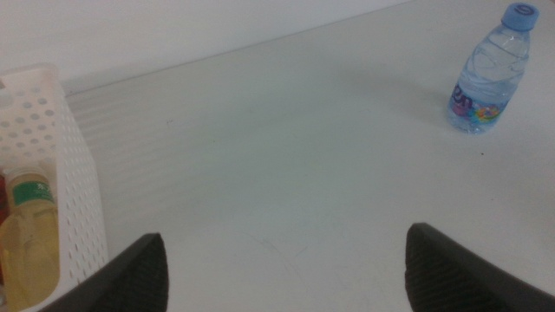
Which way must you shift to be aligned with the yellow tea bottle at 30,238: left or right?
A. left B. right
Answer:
A. left
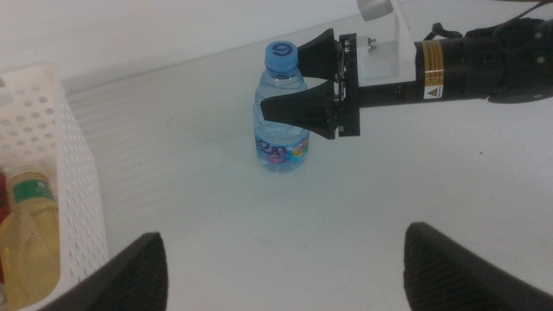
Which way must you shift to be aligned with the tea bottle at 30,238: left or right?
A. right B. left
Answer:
B. left
